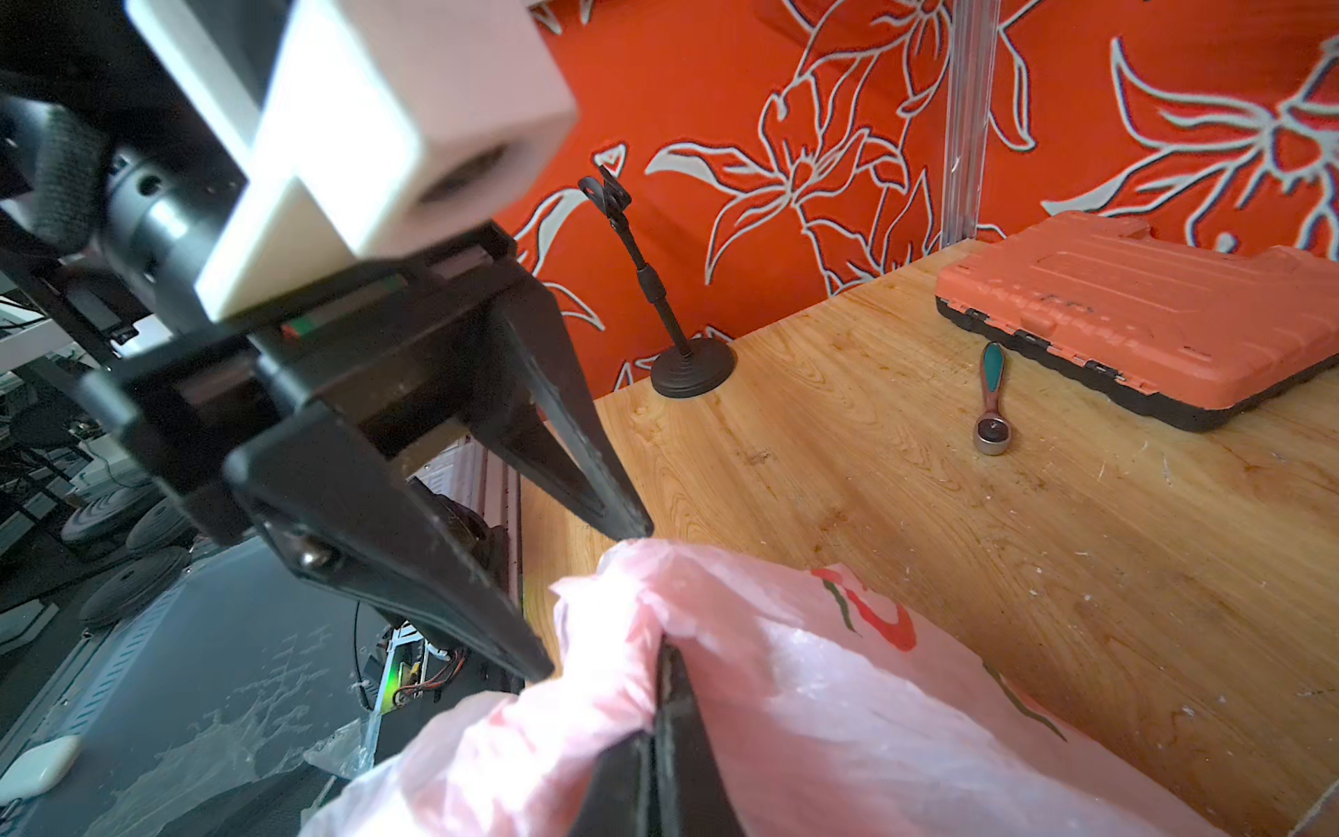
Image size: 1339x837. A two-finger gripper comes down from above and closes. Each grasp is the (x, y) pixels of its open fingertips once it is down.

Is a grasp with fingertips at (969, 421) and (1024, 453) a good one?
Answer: Yes

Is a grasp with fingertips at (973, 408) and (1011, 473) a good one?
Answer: Yes

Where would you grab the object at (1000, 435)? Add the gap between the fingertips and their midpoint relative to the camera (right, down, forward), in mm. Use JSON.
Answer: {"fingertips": [[958, 441], [1022, 432]], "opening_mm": 49, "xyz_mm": [298, 24, 416]}

